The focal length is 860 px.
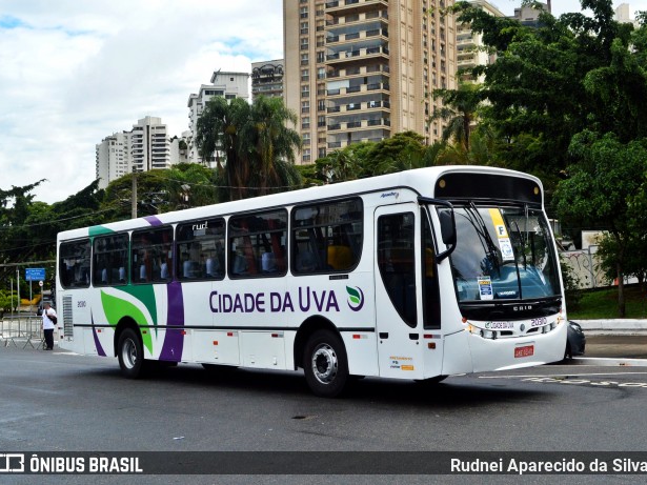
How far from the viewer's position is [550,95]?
27892mm

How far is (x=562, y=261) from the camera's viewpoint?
34.0m

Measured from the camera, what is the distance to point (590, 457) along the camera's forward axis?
779 cm

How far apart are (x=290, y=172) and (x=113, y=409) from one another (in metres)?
41.6

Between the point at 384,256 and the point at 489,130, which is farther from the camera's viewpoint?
the point at 489,130

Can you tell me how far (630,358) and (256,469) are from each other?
12.3 metres

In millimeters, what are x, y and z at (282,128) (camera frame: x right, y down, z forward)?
(-2545, -7046, 53052)

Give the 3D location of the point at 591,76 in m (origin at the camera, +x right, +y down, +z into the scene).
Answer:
(7.75, -4.80, 24.77)

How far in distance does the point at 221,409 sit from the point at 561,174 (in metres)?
22.4

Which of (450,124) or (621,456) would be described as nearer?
(621,456)

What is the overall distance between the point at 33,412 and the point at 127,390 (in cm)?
291

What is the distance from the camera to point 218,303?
48.0ft

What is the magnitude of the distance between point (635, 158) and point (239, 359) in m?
15.7

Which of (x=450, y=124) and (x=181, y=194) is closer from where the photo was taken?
(x=450, y=124)

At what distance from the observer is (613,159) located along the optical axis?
25.2m

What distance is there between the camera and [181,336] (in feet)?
51.0

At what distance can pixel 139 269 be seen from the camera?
16875mm

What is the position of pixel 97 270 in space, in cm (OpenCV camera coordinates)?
(-482, 60, 1820)

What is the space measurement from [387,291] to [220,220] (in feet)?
14.3

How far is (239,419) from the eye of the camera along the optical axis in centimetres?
1096

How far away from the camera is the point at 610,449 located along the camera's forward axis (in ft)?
26.5

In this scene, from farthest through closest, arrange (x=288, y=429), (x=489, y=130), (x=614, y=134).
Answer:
(x=489, y=130) > (x=614, y=134) > (x=288, y=429)

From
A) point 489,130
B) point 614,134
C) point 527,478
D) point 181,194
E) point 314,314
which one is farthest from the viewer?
point 181,194
